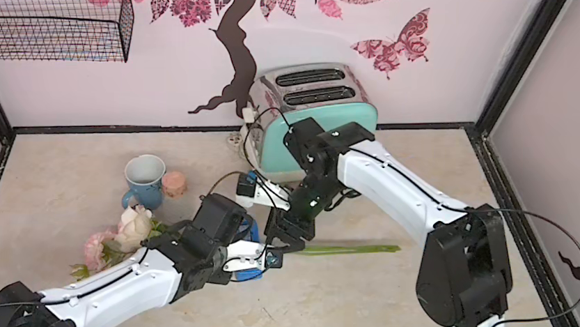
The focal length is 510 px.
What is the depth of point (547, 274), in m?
1.039
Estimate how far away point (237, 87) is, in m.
1.188
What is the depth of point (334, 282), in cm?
98.3
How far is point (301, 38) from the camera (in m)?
1.100
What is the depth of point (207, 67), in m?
1.140
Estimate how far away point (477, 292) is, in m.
0.576
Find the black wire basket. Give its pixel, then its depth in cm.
(0, 15), 122.7 cm
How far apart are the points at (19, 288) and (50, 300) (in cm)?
3.2
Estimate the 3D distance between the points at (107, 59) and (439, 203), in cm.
59.7
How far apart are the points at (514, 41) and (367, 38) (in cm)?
32.5
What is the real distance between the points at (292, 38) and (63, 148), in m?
0.590
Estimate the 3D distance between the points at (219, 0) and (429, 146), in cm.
60.5
